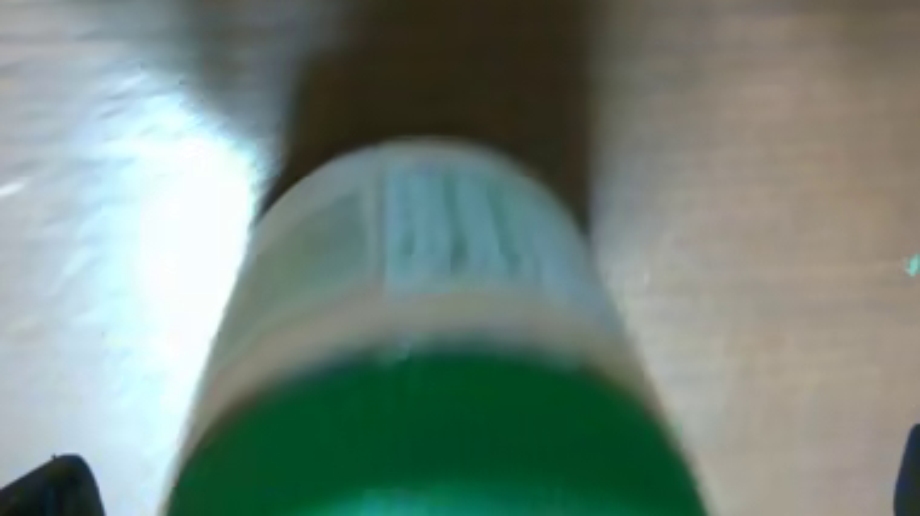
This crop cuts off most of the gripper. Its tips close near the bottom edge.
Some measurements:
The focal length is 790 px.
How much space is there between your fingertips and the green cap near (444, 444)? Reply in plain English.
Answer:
Right now, the green cap near (444, 444) is 26 mm from the gripper tips.
